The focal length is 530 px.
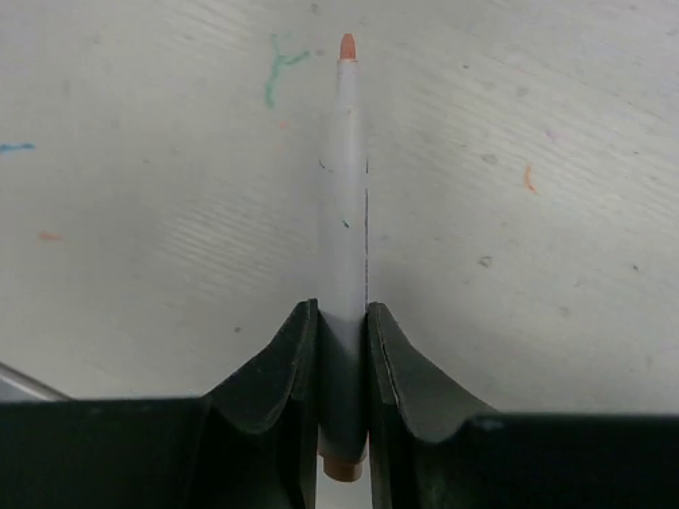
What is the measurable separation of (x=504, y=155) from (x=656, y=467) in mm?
162

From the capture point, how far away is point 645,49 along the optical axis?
173mm

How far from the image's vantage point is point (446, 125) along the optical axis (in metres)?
0.18

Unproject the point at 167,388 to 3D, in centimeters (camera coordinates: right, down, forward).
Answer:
(-6.7, 5.2, 21.0)

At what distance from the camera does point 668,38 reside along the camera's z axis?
0.17m

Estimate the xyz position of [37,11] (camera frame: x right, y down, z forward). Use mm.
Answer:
(-120, -97, 207)

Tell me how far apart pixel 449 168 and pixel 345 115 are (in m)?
0.07

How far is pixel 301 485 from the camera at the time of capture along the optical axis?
8.1cm

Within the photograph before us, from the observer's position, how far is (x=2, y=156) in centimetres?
21.4

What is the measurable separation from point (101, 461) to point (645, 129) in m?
0.19

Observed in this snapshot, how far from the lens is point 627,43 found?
0.569 feet

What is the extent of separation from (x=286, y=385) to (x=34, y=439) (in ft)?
0.20

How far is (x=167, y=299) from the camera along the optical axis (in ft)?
0.68

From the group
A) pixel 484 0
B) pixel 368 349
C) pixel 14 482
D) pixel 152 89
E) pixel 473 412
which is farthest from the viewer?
pixel 152 89

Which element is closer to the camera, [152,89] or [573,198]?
[573,198]

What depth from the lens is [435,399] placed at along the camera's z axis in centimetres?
8.4

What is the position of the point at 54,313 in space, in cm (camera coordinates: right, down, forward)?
(-11.5, 2.4, 21.6)

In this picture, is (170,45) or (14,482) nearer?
(14,482)

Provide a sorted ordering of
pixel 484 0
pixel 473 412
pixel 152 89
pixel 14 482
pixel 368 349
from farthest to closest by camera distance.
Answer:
pixel 152 89, pixel 484 0, pixel 368 349, pixel 473 412, pixel 14 482

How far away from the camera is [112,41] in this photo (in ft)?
0.66

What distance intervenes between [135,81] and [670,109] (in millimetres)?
193

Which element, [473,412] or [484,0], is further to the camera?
[484,0]

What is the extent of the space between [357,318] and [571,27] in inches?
5.04
